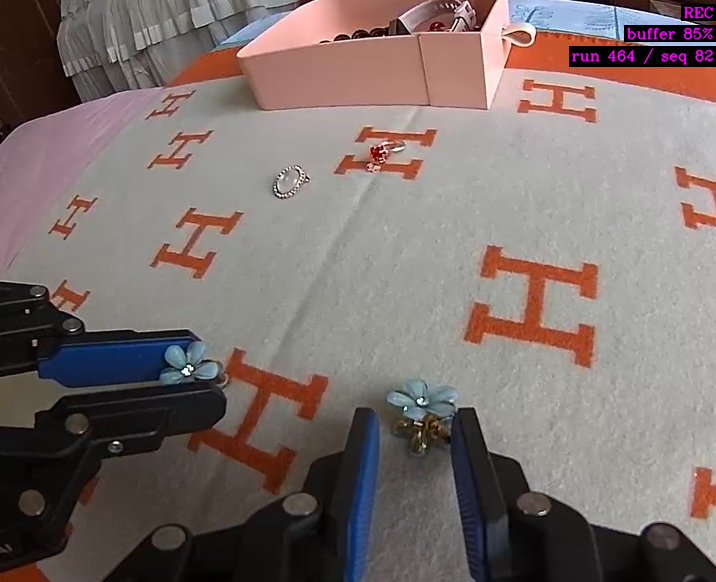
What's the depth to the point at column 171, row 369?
approximately 141mm

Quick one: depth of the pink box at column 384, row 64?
approximately 231mm

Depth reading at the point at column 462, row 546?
approximately 107mm

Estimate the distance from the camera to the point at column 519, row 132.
approximately 207mm

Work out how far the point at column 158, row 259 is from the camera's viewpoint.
approximately 224mm

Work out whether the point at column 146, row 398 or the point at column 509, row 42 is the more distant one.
the point at column 509, row 42

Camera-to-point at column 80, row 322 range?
approximately 130mm

